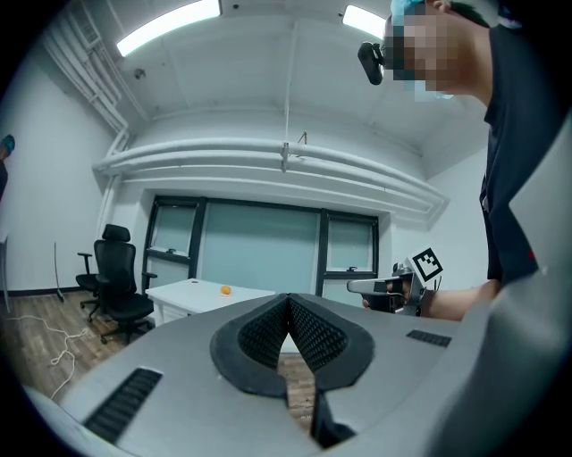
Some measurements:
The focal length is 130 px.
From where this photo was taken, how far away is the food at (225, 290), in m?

It's about 0.993 meters away.

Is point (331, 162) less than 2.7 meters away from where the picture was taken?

Yep

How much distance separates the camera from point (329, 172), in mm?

Approximately 1343 millimeters.

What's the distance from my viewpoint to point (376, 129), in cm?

It's about 182.2 centimeters away.

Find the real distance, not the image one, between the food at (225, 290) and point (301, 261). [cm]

Estimated: 105.6 centimeters.

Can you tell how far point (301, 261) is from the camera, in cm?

Around 178.4 centimeters.

